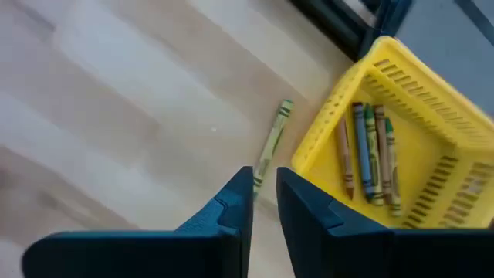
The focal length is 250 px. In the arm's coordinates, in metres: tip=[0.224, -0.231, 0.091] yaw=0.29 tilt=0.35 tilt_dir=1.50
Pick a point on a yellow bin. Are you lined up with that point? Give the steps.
Yellow bin: pixel (332, 123)
Going straight down, the gripper lands at: (244, 157)
Error right in the image ≈ 0.052 m
Error up in the image ≈ 0.026 m
Image right, in the arm's axes = (cos(yaw), sin(yaw)) = (cos(0.29), sin(0.29)) = (0.958, 0.286)
Image up, in the arm's axes = (-sin(yaw), cos(yaw)) = (-0.286, 0.958)
Move = error right × image right + error up × image up = 0.052 × (0.958, 0.286) + 0.026 × (-0.286, 0.958) = (0.042, 0.040) m
Goal = tip + move = (0.224, -0.231) + (0.042, 0.040) = (0.266, -0.191) m
Length of the move = √(0.042² + 0.040²) = 0.058 m
Lined up (within 0.02 m)? 0.058 ≥ 0.02, so no
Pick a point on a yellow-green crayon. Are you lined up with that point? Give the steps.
Yellow-green crayon: pixel (272, 143)
Going straight down, the gripper lands at: (244, 157)
Error right in the image ≈ 0.023 m
Error up in the image ≈ 0.011 m
Image right, in the arm's axes = (cos(yaw), sin(yaw)) = (cos(0.29), sin(0.29)) = (0.958, 0.286)
Image up, in the arm's axes = (-sin(yaw), cos(yaw)) = (-0.286, 0.958)
Move = error right × image right + error up × image up = 0.023 × (0.958, 0.286) + 0.011 × (-0.286, 0.958) = (0.019, 0.017) m
Goal = tip + move = (0.224, -0.231) + (0.019, 0.017) = (0.243, -0.214) m
Length of the move = √(0.019² + 0.017²) = 0.025 m
Lined up (within 0.02 m)? 0.025 ≥ 0.02, so no
